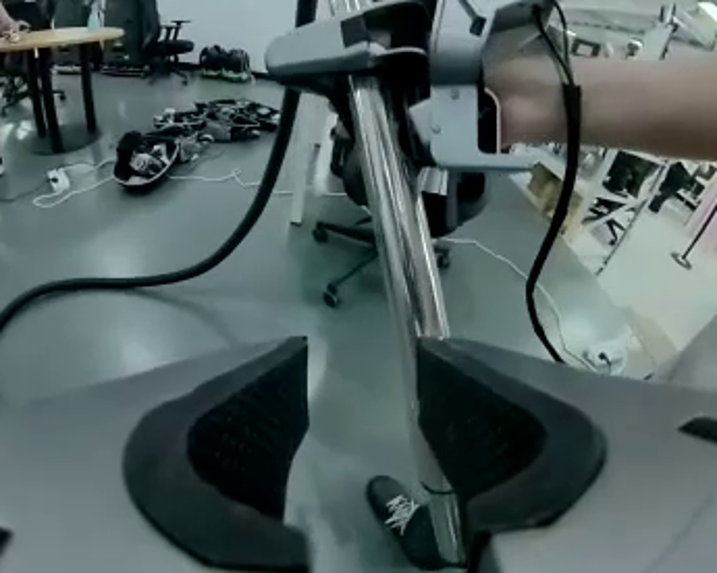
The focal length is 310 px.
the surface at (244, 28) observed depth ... 2.90 m
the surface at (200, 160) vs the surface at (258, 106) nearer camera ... The surface at (200, 160)
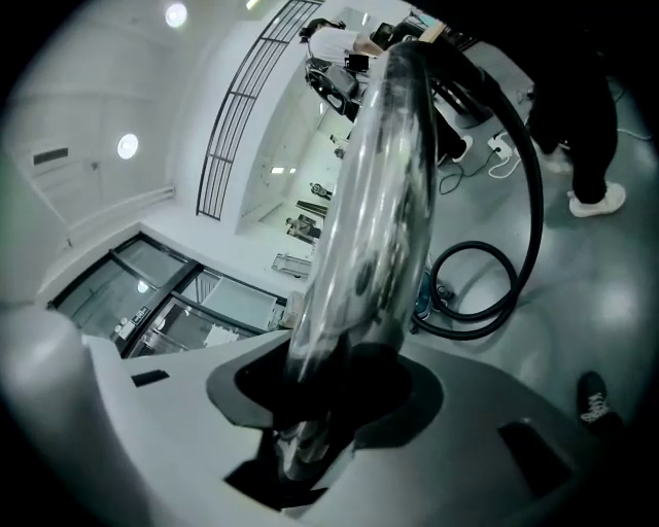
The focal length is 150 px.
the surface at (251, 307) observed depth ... 2.81 m
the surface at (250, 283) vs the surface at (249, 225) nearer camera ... The surface at (250, 283)
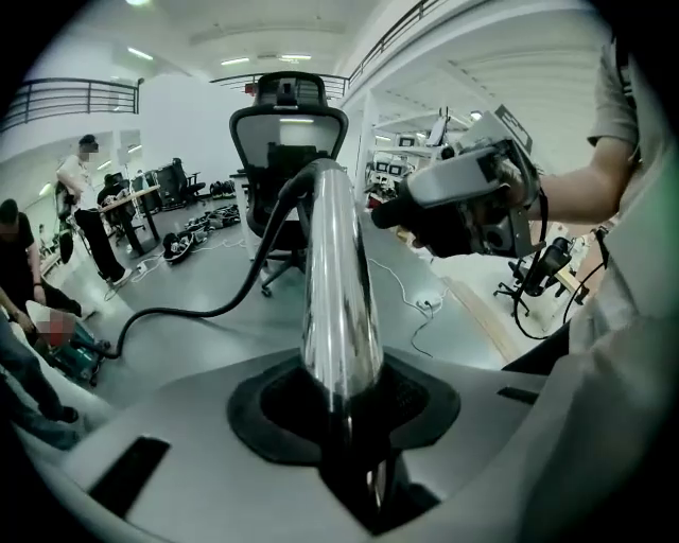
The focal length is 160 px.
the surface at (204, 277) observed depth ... 1.16 m
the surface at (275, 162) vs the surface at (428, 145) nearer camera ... The surface at (275, 162)
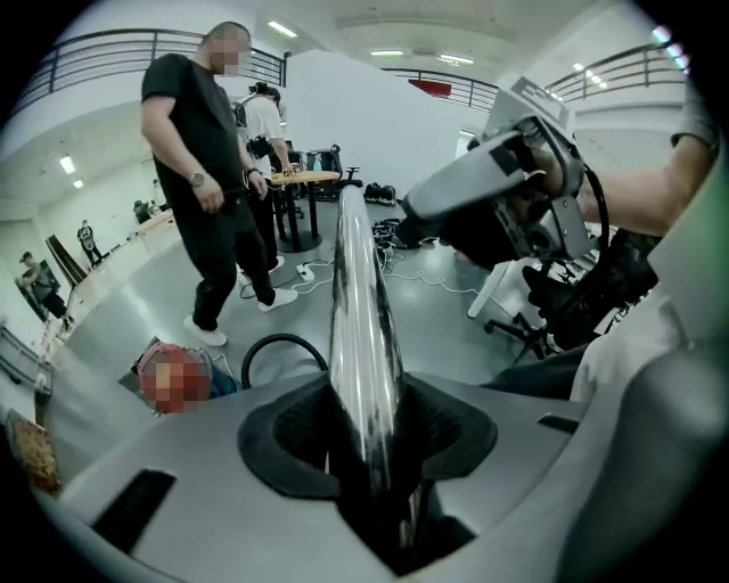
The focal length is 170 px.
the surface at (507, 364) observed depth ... 0.91 m
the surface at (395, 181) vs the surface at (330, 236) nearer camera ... The surface at (330, 236)
